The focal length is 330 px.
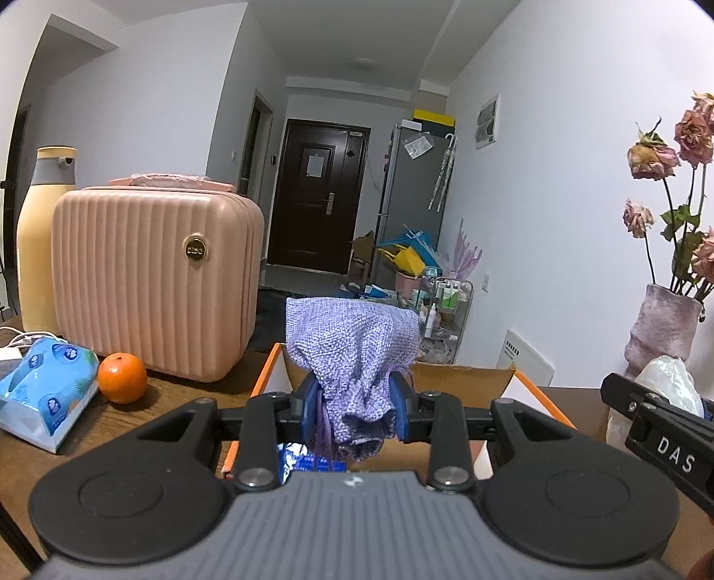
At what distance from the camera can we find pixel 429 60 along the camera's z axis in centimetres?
259.5

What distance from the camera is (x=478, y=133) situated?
2.027 meters

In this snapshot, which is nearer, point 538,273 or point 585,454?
point 585,454

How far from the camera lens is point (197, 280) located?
0.340m

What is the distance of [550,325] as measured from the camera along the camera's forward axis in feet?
3.631

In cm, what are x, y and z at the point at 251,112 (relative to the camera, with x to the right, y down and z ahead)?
(-107.1, -192.3, 296.7)

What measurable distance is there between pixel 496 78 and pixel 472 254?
1.257m

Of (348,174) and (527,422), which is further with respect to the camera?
(348,174)

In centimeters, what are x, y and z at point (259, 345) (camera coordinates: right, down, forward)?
(-36.2, 18.2, 122.3)

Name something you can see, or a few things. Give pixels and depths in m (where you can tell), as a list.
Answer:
- orange box (531,393): 0.376 m
- tabletop (170,402)
- purple pouch (353,353): 0.151 m
- pink suitcase (152,286): 0.339 m

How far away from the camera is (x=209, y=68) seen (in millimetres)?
2051

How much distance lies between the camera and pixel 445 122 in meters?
2.735

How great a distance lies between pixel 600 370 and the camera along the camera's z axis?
2.587 feet

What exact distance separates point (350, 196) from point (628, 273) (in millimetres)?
4152

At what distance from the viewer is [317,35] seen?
2.555 meters

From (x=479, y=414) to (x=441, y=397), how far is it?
0.014 m

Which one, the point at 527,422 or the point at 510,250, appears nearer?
the point at 527,422

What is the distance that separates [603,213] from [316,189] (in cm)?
410.2
